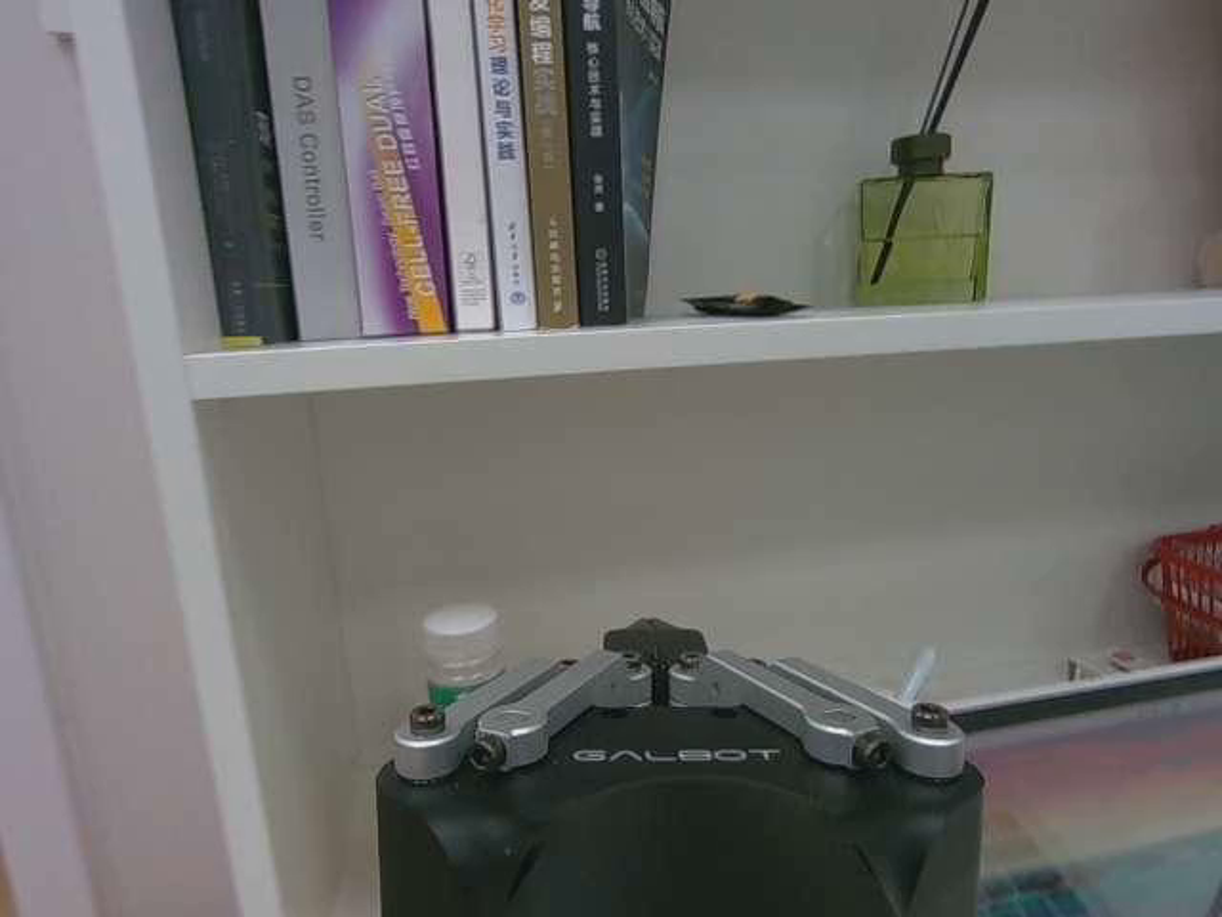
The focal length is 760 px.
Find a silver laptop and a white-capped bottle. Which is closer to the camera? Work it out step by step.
Silver laptop: at (1108, 803), depth ≈ 28.5 cm
White-capped bottle: at (459, 652), depth ≈ 35.0 cm
Depths: 28.5 < 35.0
Closer to the camera: silver laptop
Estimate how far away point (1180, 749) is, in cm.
28.0
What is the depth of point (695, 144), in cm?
51.5
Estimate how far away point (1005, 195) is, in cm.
57.3
